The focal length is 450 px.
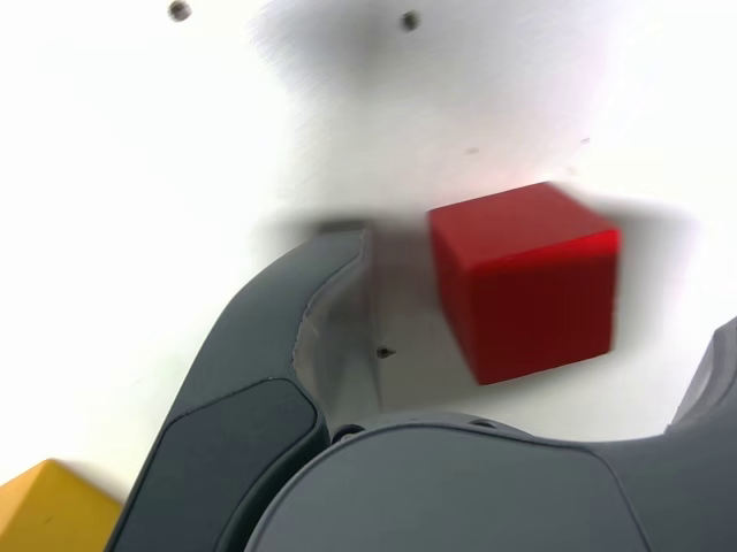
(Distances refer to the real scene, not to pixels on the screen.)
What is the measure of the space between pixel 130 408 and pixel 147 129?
103 millimetres

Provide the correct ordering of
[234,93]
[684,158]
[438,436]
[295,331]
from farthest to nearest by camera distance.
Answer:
[684,158] > [234,93] > [295,331] > [438,436]

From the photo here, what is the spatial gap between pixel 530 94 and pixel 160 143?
0.350 ft

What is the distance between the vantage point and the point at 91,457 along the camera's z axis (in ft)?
0.569

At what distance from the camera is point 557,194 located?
0.437 ft

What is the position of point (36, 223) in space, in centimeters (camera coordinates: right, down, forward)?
(-9.6, -1.6, 13.0)

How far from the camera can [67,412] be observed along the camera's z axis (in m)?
0.162

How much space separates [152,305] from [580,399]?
0.571ft

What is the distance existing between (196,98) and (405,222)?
0.231 feet

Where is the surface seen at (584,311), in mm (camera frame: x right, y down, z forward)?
(58, 9, 119)

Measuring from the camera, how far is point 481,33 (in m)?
0.122

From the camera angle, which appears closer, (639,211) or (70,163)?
(70,163)

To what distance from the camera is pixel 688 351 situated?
186 millimetres

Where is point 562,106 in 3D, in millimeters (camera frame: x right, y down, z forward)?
(59, -51, 133)

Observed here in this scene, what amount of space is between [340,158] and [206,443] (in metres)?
0.091

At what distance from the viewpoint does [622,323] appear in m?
0.175

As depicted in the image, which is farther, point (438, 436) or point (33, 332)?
point (33, 332)

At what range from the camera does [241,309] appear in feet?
0.299

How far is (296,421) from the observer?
68 mm

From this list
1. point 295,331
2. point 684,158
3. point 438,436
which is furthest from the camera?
point 684,158

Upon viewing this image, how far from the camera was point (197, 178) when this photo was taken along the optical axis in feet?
0.427
